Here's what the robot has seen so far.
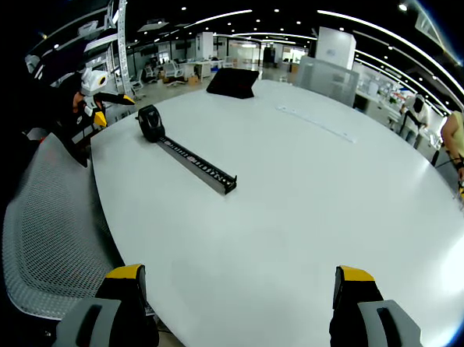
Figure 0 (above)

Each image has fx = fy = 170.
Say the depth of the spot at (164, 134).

Roughly 39 cm

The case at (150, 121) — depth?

Roughly 35 cm

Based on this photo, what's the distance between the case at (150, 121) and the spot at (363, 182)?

Roughly 51 cm

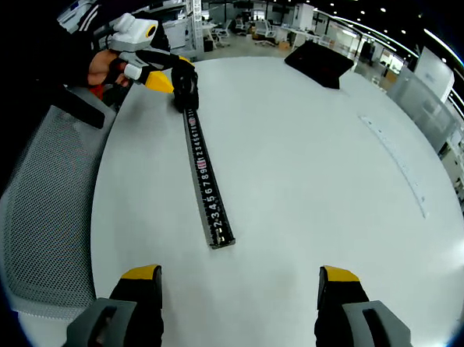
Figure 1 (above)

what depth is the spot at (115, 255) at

Roughly 14 cm

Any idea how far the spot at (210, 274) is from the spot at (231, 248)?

Roughly 3 cm

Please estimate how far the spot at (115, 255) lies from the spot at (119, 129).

Roughly 25 cm

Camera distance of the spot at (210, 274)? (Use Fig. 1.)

Roughly 14 cm

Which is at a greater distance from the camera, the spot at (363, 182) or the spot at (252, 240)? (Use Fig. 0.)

The spot at (363, 182)

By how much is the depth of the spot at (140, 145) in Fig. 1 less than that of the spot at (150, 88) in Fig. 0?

368 cm

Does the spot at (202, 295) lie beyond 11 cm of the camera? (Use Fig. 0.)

Yes

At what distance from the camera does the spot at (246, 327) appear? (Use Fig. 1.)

Roughly 11 cm

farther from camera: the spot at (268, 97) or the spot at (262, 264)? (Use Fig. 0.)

The spot at (268, 97)

